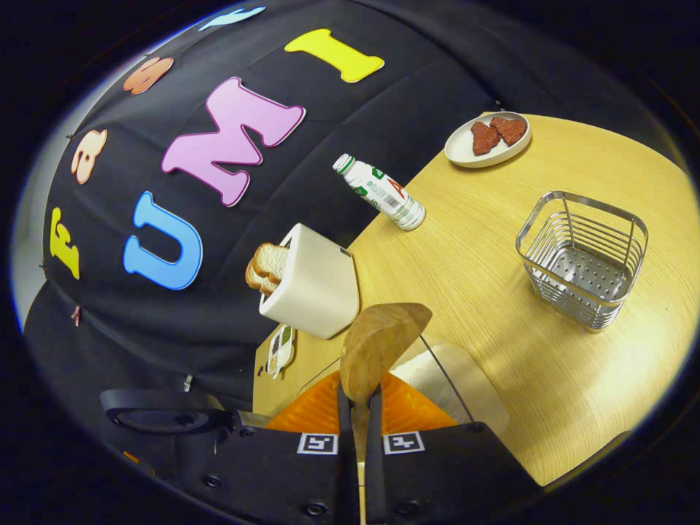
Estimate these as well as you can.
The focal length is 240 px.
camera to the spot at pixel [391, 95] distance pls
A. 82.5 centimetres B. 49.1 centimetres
B
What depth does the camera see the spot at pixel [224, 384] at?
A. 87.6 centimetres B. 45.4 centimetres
A
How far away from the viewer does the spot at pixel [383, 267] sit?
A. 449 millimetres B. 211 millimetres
A
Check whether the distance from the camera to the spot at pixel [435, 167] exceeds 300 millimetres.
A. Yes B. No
A
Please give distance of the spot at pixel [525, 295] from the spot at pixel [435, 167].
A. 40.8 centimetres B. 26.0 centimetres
A
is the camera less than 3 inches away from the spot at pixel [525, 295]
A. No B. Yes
A
